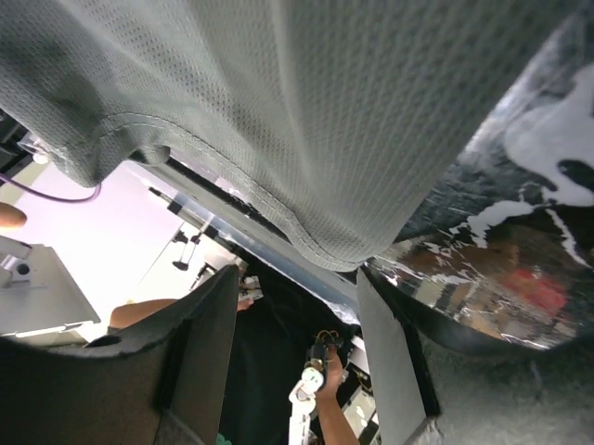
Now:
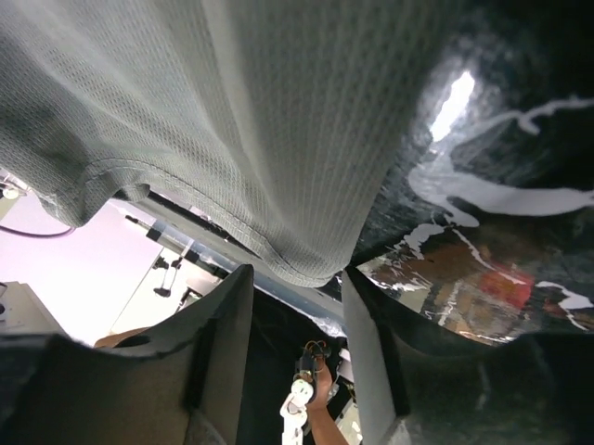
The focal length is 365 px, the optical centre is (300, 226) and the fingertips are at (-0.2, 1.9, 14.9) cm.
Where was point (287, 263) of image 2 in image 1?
[315, 242]
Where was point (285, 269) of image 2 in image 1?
[312, 248]
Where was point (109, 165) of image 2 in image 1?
[127, 120]
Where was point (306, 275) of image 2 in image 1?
[336, 257]
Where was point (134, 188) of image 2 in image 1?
[152, 150]
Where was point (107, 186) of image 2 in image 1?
[123, 145]
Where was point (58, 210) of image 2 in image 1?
[68, 166]
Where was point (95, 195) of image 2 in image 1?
[109, 153]
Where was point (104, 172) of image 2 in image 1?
[120, 128]
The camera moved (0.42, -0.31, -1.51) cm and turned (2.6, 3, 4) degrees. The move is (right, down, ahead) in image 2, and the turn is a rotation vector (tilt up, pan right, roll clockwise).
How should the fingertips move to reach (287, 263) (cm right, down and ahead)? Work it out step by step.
Same point in image 1: (315, 242)
Lens distortion: small
Corrected for the turn = (315, 242) rotated by (-2.6, -3, -4) degrees = (298, 258)
Shift in x = 298 - 287 = 11 px
Pixels from centre = 298 - 300 = -2 px
Depth = (focal length · move right - pixels from centre · move ahead) / shift = (365 · 0.42 - (-2) · (-1.51)) / 11 = (153.3 - 3.02) / 11 = 150.28 / 11 = 13.7 cm
Right of the camera = (x - centre x) · depth / focal length = (287 - 300) · 13.7 / 365 = -0.5 cm
Down from the camera = (y - centre y) · depth / focal length = (263 - 226) · 13.7 / 365 = 1.4 cm
Offset = (right, down, depth) - fingertips = (-0.5, 1.4, 13.7) - (-0.2, 1.9, 14.9) = (-0.3, -0.5, -1.2) cm
Would the fingertips close on that exact spot? maybe
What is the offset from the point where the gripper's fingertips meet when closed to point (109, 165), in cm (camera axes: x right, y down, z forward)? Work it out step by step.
Same point in image 1: (127, 120)
Lens distortion: small
Corrected for the turn = (127, 120) rotated by (-2.6, -3, -4) degrees = (99, 148)
Shift in y = 148 - 165 = -17 px
Pixels from centre = 148 - 226 = -78 px
Depth = (focal length · move down - pixels from centre · move ahead) / shift = (365 · (-0.31) - (-78) · (-1.51)) / (-17) = (-113.15 - 117.78) / (-17) = -230.93 / (-17) = 13.6 cm
Right of the camera = (x - centre x) · depth / focal length = (109 - 300) · 13.6 / 365 = -7.1 cm
Down from the camera = (y - centre y) · depth / focal length = (165 - 226) · 13.6 / 365 = -2.3 cm
Offset = (right, down, depth) - fingertips = (-7.1, -2.3, 13.6) - (-0.2, 1.9, 14.9) = (-6.9, -4.2, -1.3) cm
Would the fingertips close on that exact spot? no
